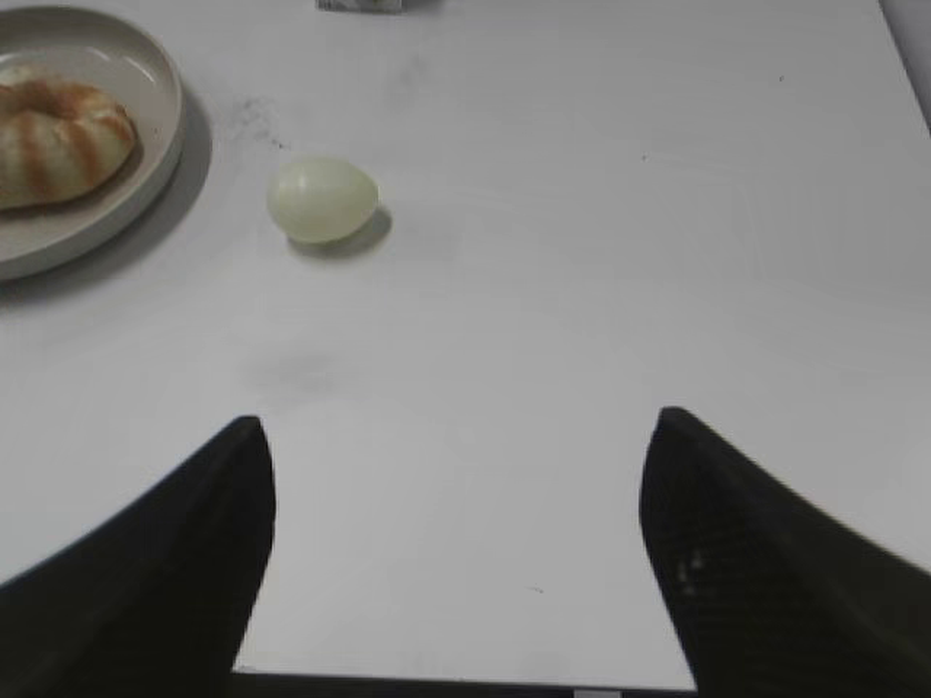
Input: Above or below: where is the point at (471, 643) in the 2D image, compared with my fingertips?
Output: below
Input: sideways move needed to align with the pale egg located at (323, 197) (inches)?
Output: 2.7 inches to the left
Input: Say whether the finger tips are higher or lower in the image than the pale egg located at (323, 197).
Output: lower
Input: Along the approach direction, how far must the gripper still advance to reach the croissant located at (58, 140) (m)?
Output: 0.307 meters
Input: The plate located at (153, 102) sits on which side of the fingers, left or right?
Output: left
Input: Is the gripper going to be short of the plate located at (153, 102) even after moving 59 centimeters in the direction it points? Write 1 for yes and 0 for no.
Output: 0
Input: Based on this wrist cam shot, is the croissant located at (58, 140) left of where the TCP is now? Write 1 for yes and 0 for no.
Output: 1
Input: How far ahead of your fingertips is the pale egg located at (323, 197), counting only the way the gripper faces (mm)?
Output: 273 millimeters
